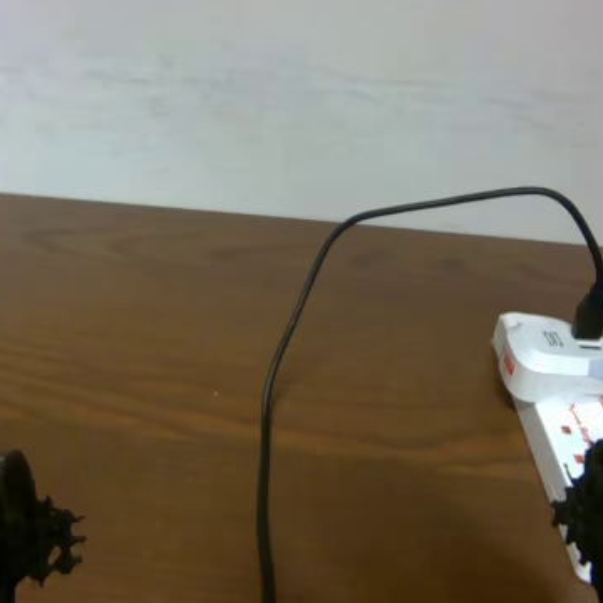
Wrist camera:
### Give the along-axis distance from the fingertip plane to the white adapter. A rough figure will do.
20 cm

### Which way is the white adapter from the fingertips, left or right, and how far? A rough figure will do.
right by 15 cm

